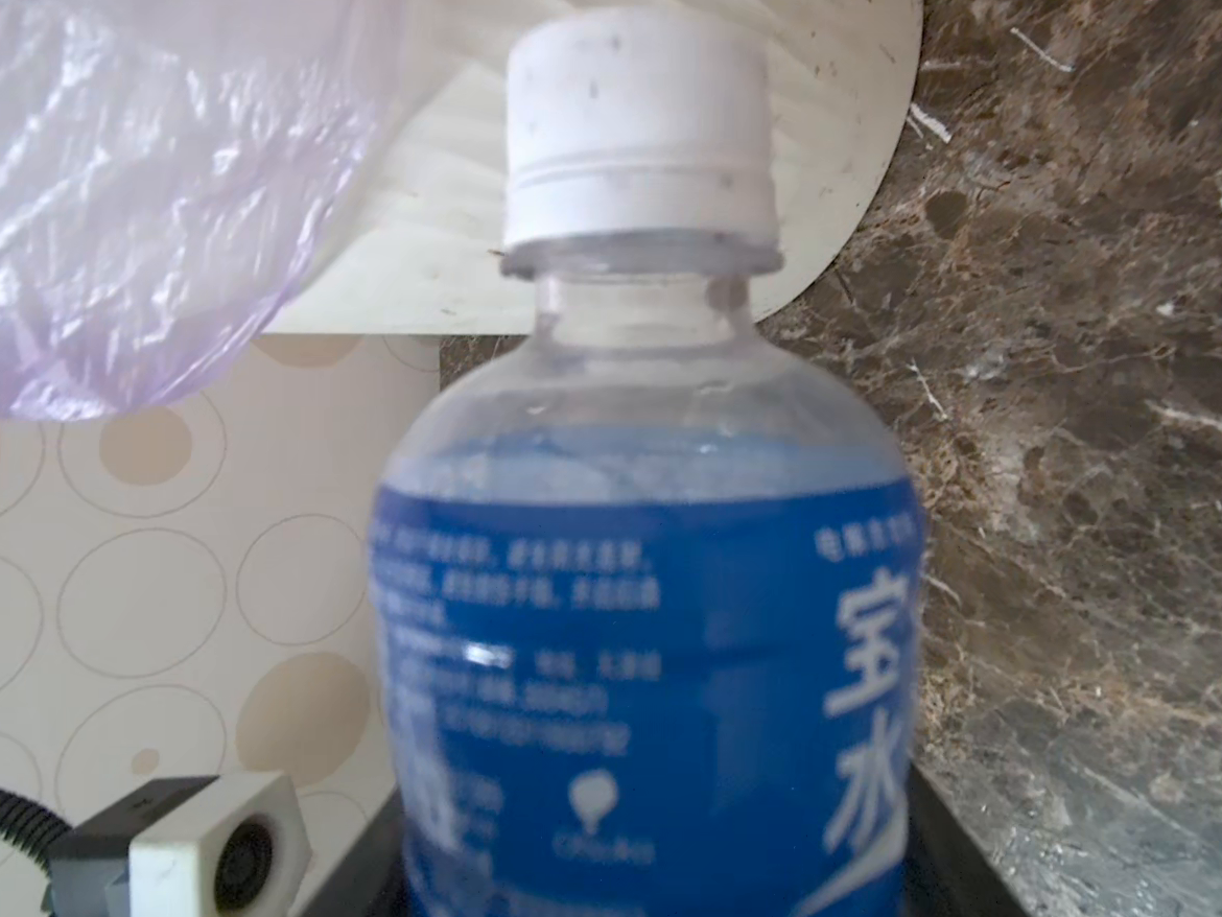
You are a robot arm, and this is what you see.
(1) Looking at the white cap at (636, 87), how wide is it? Reply in plain English.
Solution: Something like 2.8 cm.
(2) What's the distance from my viewpoint to the white cap at (636, 87)? Reply in plain English.
Solution: Approximately 6.9 cm.
